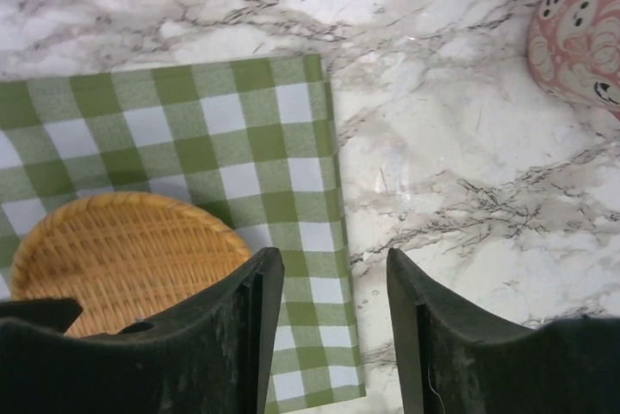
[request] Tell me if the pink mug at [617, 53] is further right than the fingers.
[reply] yes
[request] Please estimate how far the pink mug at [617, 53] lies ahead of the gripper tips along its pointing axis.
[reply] 9.2 centimeters ahead.
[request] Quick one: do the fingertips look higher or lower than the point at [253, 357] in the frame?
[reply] In the frame, the fingertips appear higher than the point at [253, 357].
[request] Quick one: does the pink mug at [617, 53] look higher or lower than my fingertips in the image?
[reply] In the image, the pink mug at [617, 53] appears higher than the fingertips.
